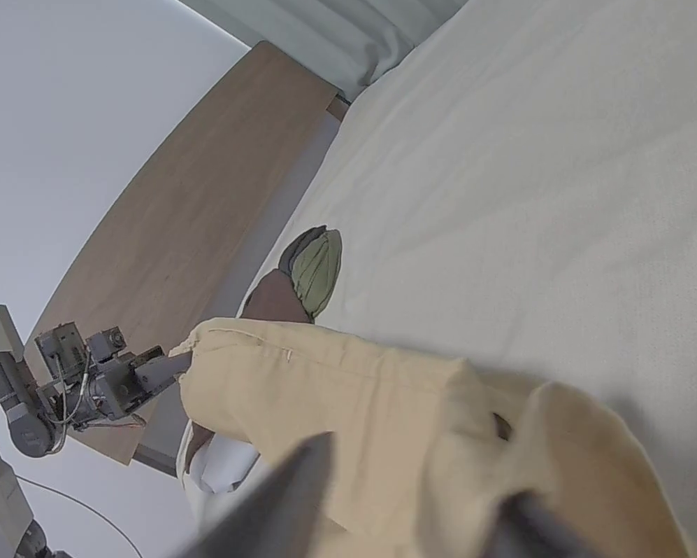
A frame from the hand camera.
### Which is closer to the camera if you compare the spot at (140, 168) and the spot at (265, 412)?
spot at (265, 412)

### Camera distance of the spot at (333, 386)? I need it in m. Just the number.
0.22

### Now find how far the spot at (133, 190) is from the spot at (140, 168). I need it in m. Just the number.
0.13

